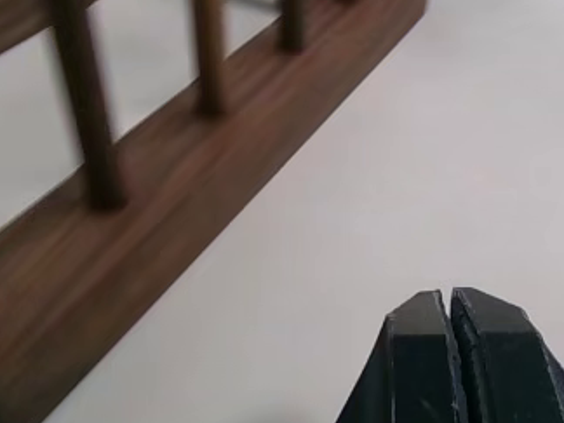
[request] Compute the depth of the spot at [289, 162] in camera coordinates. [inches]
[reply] 7.2 inches
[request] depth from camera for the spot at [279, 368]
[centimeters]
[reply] 13.4 centimeters
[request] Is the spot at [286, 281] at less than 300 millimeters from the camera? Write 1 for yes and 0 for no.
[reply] 1
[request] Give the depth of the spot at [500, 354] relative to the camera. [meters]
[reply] 0.072 meters
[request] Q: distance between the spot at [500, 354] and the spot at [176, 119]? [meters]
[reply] 0.110 meters
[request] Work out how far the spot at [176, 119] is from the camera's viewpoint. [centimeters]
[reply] 16.5 centimeters
